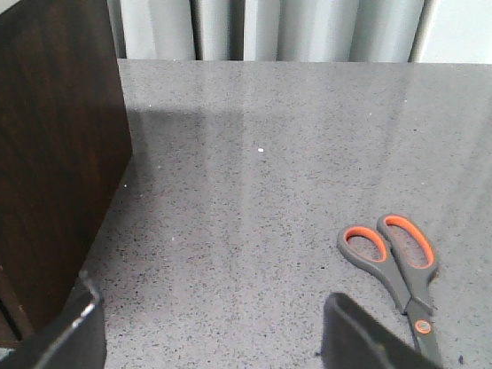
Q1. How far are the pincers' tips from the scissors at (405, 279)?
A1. It measures 0.280 metres.

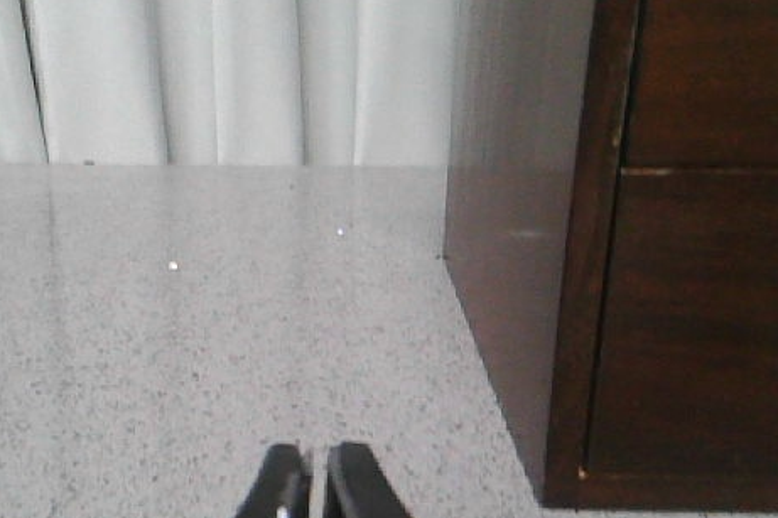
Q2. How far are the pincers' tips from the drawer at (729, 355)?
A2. It measures 0.189 metres.

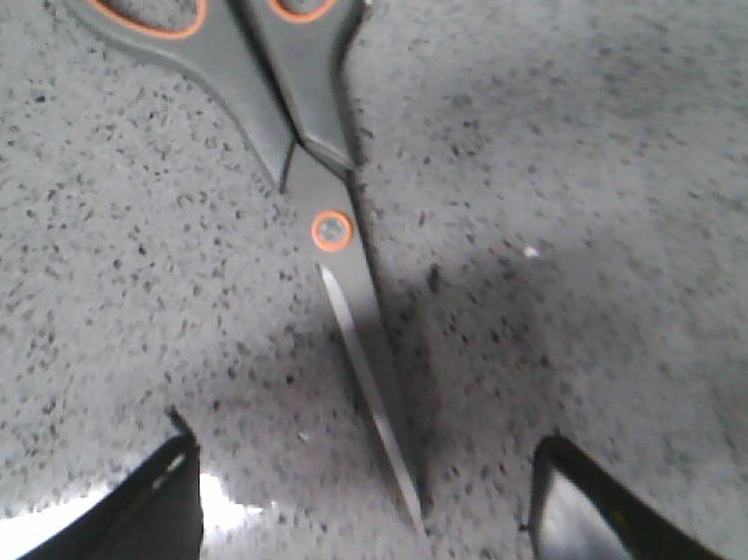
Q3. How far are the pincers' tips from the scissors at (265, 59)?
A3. It measures 0.118 metres.

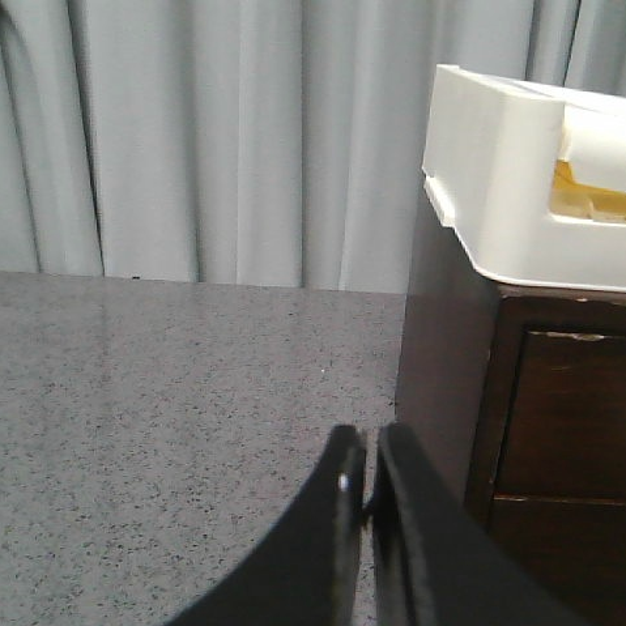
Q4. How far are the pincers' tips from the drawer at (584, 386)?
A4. It measures 0.173 metres.

